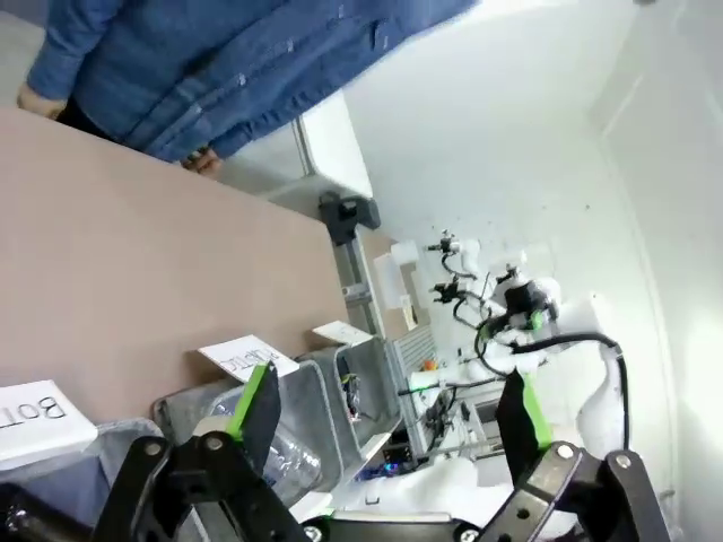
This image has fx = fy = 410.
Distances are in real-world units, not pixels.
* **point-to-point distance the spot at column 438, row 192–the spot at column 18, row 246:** 3.3 metres.
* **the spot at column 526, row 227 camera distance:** 3.2 metres.
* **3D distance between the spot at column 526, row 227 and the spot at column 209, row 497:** 3.4 metres.
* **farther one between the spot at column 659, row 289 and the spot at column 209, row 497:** The spot at column 659, row 289.
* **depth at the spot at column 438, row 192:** 3.4 metres.
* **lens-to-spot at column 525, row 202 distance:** 3.2 metres.
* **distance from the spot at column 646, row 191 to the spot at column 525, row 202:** 1.0 metres.
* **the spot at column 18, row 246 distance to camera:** 0.3 metres.
